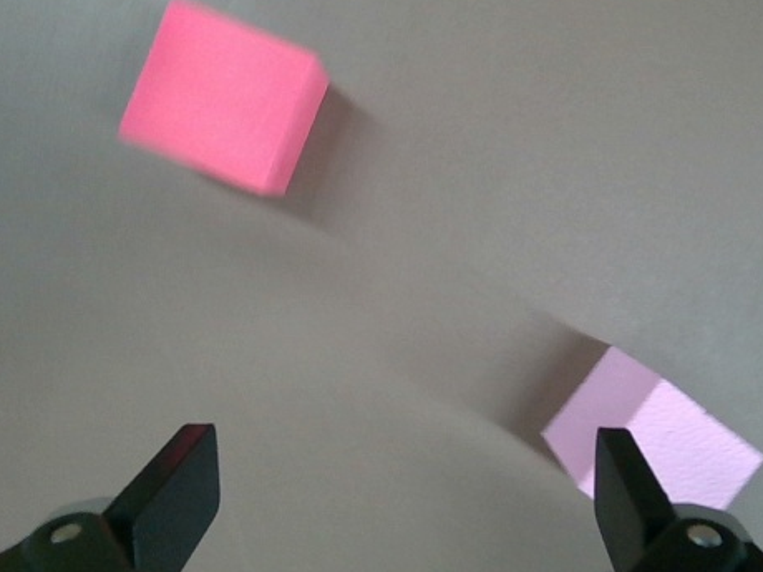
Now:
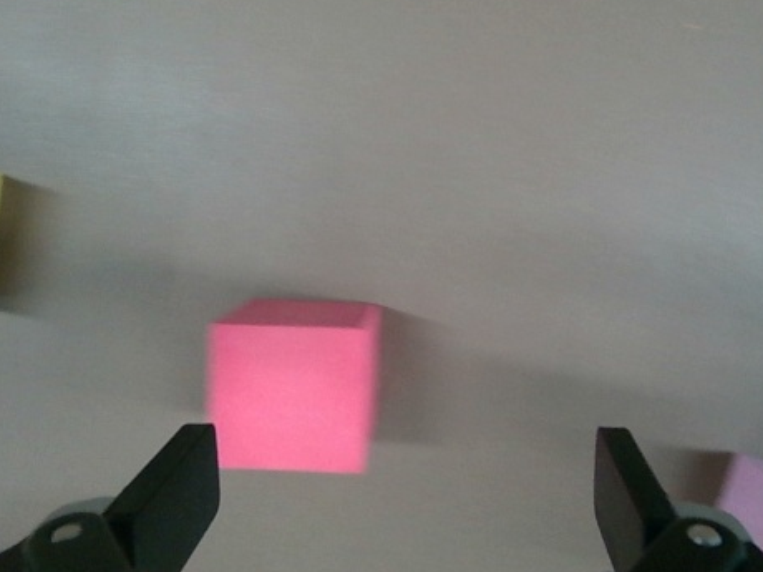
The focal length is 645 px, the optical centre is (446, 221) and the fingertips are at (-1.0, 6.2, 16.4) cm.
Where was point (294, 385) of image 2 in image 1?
[227, 84]
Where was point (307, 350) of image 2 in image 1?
[251, 56]
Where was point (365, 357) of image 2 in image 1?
[304, 83]
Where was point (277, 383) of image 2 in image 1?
[211, 77]
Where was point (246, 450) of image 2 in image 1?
[157, 125]
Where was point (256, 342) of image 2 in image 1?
[205, 33]
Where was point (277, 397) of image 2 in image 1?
[206, 89]
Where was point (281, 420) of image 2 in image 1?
[201, 112]
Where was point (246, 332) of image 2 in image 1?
[199, 21]
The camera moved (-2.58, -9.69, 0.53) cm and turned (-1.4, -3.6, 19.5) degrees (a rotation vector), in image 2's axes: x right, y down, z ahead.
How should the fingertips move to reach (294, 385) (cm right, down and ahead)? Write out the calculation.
Match in image 1: (227, 84)
Lens distortion: small
Corrected for the turn = (227, 84) rotated by (1.4, 3.6, -19.5) degrees = (235, 144)
Shift in y = 144 - 385 = -241 px
Pixels from centre = 144 - 221 = -77 px
Depth = (focal length * move down - pixels from centre * move ahead) / shift = (645 * (-9.69) - (-77) * 0.53) / (-241) = (-6250.05 - (-40.81)) / (-241) = -6209.24 / (-241) = 25.8 cm
Right of the camera = (x - centre x) * depth / focal length = (294 - 446) * 25.8 / 645 = -6.1 cm
Down from the camera = (y - centre y) * depth / focal length = (385 - 221) * 25.8 / 645 = 6.6 cm
Offset = (right, down, depth) - fingertips = (-6.1, 6.6, 25.8) - (-1.0, 6.2, 16.4) = (-5.1, 0.4, 9.4) cm
Between the fingers? no
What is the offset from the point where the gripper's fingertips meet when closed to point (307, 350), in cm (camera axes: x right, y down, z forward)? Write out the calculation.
Match in image 1: (251, 56)
Lens distortion: small
Corrected for the turn = (251, 56) rotated by (1.4, 3.6, -19.5) degrees = (247, 110)
Shift in y = 110 - 350 = -240 px
Pixels from centre = 110 - 221 = -111 px
Depth = (focal length * move down - pixels from centre * move ahead) / shift = (645 * (-9.69) - (-111) * 0.53) / (-240) = (-6250.05 - (-58.83)) / (-240) = -6191.22 / (-240) = 25.8 cm
Right of the camera = (x - centre x) * depth / focal length = (307 - 446) * 25.8 / 645 = -5.6 cm
Down from the camera = (y - centre y) * depth / focal length = (350 - 221) * 25.8 / 645 = 5.2 cm
Offset = (right, down, depth) - fingertips = (-5.6, 5.2, 25.8) - (-1.0, 6.2, 16.4) = (-4.6, -1.0, 9.4) cm
Between the fingers? no
